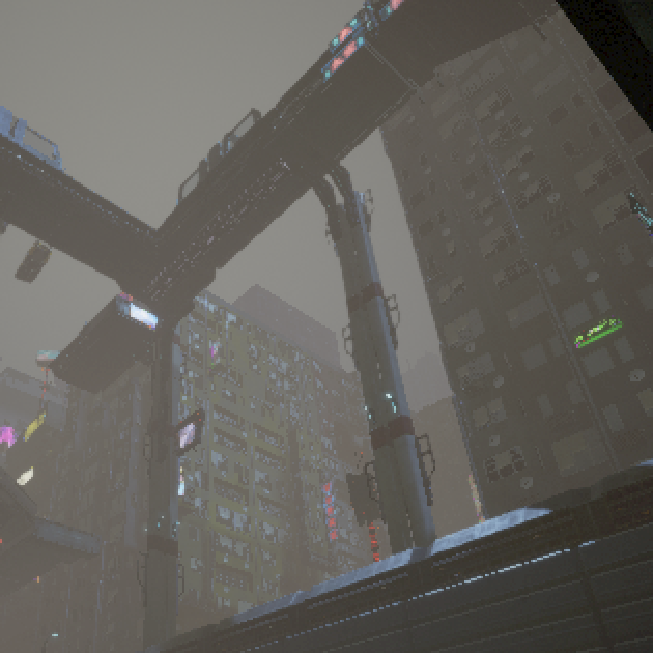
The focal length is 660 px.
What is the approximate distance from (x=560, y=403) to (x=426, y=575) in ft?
51.2

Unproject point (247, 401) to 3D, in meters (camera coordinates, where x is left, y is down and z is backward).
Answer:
(9.21, 8.63, -74.83)

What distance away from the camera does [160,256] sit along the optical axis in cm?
4816

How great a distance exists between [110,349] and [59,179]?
1655 cm

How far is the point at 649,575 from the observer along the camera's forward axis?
61.9ft

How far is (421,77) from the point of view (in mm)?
42703

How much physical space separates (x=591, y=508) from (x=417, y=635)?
6.80 m

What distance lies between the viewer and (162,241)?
156ft

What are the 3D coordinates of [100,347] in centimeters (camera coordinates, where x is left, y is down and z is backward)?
(1935, 174, -5436)

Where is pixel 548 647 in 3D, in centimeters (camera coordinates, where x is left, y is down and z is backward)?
(-619, 924, -1946)

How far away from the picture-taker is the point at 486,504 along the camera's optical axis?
112ft

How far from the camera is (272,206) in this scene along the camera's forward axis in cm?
4653

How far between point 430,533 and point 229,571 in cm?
3660

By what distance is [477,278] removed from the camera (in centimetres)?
4227

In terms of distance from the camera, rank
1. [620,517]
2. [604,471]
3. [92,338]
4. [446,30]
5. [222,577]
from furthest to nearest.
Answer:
[222,577], [92,338], [446,30], [604,471], [620,517]

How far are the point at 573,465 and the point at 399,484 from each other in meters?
8.51

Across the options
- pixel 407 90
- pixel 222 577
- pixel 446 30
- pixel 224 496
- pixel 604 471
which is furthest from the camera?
pixel 224 496

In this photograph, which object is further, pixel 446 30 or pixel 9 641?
pixel 9 641

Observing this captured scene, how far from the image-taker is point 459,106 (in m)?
52.5

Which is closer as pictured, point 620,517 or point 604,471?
point 620,517

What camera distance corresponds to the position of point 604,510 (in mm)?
20879

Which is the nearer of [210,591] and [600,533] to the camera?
[600,533]

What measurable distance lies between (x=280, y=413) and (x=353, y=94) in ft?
142
